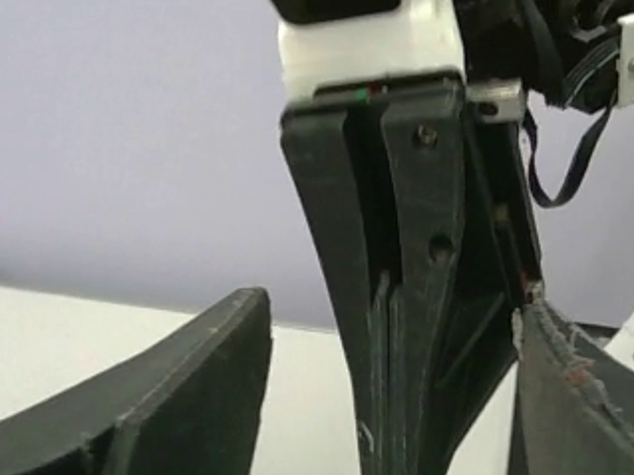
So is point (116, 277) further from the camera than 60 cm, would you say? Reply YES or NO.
YES.
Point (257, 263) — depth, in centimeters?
91.9 cm.
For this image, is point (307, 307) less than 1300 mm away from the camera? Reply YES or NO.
YES.
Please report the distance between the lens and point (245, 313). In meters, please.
0.135 m.
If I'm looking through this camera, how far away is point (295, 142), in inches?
9.4 in.
